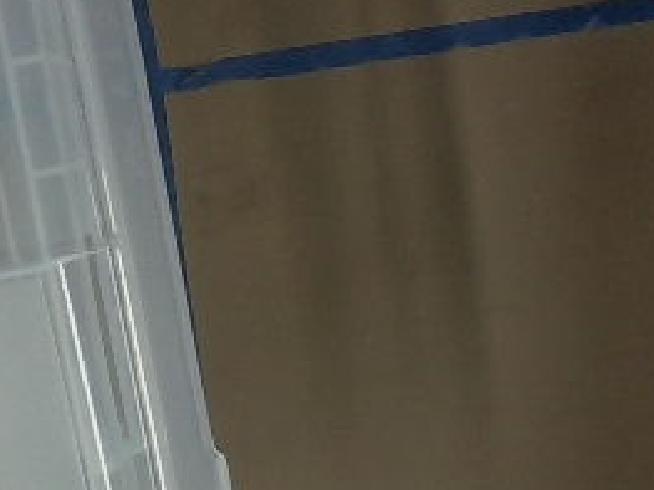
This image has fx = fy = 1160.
Please tell me the depth of the spot at column 652, row 441 as seen from the camera. Measure in cm. Roughly is fine. Leave out the unit.
51
Distance from camera to the spot at column 513, row 217: does it exceed 100 centimeters?
no
Camera-to-spot at column 568, row 359 range? Measure in cm. Roughly is fine. Leave out the unit.
50
I want to know how far the spot at column 394, row 162 is from the camera. Measure in cm. Roughly is fine. Leave out the unit.
48
From this vantage point, how far off is the spot at column 237, row 284? Measure in cm. Roughly is fine. Leave out the unit.
48
How far is the spot at column 513, row 100 from where the picture was taken? Measure in cm. Roughly is fine. Leave out the unit.
48
